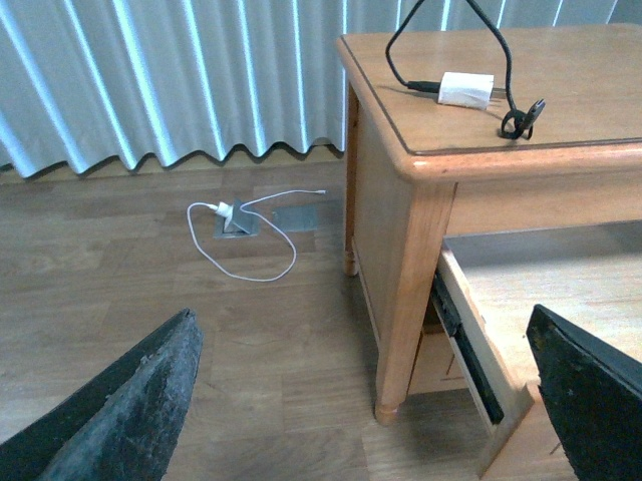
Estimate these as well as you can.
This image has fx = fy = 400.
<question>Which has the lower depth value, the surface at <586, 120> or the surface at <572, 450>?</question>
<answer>the surface at <572, 450></answer>
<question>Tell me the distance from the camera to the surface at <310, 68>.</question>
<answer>approx. 47 inches</answer>
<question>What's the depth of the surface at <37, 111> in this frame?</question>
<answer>approx. 46 inches</answer>
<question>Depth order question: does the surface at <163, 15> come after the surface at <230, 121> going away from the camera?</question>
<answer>no</answer>
